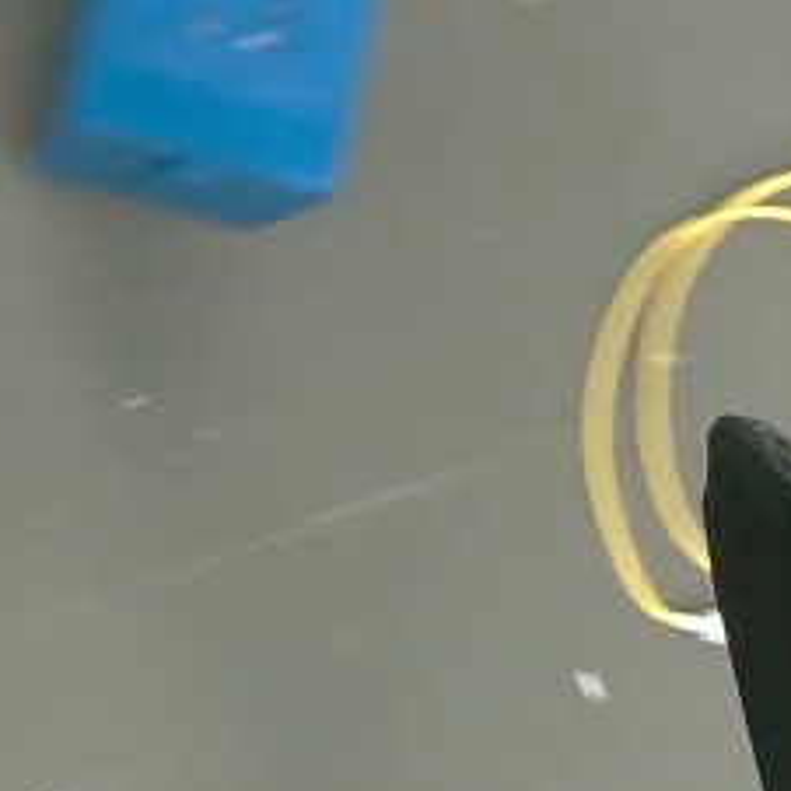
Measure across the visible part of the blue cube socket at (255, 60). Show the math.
True size ~ 6.1 cm
Opposite edges: (83, 10), (365, 93)
Size in the image = sqrt((365 - 83)**2 + (93 - 10)**2) = 294 px
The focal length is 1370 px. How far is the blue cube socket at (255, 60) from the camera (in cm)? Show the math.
Depth = focal length * true size / size in the image = 1370 * 6.1 / 294 = 28.4 cm
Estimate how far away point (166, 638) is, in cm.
32.5
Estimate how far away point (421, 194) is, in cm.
35.7
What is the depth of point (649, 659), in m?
0.366
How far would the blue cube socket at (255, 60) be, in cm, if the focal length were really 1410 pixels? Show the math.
Depth = focal length * true size / size in the image = 1410 * 6.1 / 294 = 29.3 cm
